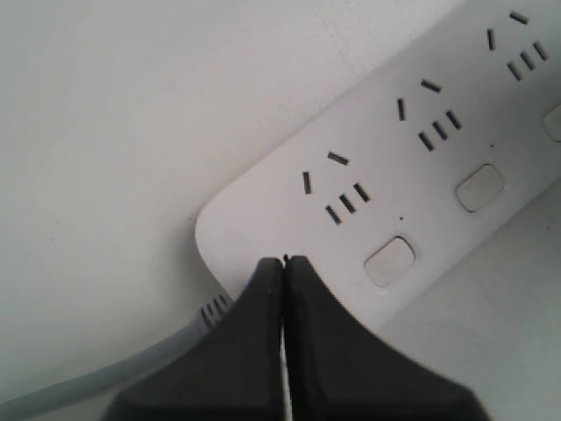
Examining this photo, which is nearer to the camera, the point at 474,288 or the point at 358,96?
the point at 358,96

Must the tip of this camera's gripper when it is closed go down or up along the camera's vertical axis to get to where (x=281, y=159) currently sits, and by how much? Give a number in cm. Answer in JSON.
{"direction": "up", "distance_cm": 4.3}

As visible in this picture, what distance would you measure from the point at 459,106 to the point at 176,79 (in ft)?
0.345

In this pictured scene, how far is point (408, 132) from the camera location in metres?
0.152

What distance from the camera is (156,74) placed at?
16.5 cm

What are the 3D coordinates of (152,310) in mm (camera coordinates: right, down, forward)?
(-47, 45, 163)

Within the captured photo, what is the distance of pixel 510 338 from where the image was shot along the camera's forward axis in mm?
185

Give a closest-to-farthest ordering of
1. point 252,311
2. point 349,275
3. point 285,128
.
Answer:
point 252,311, point 349,275, point 285,128

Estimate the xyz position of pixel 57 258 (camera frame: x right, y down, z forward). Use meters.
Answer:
(-0.081, 0.025, 0.159)

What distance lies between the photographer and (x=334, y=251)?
14.7 centimetres

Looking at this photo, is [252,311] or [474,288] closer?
[252,311]

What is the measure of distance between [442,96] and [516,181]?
42 millimetres

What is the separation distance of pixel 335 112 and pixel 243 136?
0.038m

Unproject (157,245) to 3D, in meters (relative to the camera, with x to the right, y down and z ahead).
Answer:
(-0.046, 0.020, 0.164)

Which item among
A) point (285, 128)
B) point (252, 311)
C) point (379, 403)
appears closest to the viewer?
point (379, 403)

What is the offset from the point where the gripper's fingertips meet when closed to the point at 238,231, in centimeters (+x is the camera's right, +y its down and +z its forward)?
(-1.5, -1.8, 2.3)

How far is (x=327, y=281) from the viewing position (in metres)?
0.147

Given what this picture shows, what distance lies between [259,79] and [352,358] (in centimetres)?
12.5

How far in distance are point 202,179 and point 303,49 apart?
6.5cm

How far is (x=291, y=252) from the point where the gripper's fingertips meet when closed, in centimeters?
2.8

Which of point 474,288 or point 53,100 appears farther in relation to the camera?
point 474,288

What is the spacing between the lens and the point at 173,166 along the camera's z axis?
16.6 cm

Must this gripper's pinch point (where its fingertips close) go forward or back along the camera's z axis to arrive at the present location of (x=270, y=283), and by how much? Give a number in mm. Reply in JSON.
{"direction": "back", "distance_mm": 21}

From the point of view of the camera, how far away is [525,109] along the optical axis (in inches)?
6.26

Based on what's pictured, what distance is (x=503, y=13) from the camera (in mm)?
159

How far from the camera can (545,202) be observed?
18.7cm
